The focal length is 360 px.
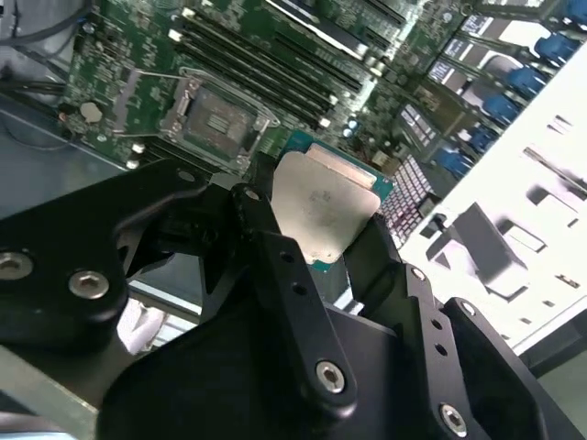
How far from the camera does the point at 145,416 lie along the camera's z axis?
0.05 metres

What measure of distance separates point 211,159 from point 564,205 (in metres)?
0.39

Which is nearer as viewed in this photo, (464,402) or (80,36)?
(464,402)

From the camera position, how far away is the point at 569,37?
20.0 cm

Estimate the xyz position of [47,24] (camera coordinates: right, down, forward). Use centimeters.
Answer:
(-22.4, -17.8, 32.9)

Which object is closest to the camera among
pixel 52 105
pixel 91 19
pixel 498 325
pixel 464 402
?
pixel 464 402

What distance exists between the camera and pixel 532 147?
36.5 centimetres

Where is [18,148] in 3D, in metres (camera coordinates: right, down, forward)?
(-0.248, -0.064, 0.326)

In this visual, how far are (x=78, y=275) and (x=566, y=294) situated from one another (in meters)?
0.59

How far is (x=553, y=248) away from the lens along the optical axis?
0.44 metres

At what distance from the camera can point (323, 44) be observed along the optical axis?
316 millimetres

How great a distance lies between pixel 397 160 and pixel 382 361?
284 mm

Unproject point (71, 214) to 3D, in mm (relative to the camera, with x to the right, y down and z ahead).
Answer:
(-44, -1, 72)

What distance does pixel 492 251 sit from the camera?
0.995ft

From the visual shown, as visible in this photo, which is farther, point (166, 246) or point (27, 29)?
point (27, 29)

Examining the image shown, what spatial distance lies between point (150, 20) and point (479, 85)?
304 millimetres

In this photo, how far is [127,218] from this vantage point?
79 mm

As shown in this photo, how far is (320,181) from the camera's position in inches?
5.33

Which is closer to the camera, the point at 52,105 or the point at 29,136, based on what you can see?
the point at 29,136

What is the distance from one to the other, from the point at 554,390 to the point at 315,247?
7.188 ft

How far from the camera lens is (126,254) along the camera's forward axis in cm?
8.5

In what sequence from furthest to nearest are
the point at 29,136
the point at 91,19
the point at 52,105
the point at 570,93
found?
the point at 52,105 > the point at 29,136 > the point at 91,19 > the point at 570,93

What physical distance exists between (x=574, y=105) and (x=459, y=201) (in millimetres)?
224
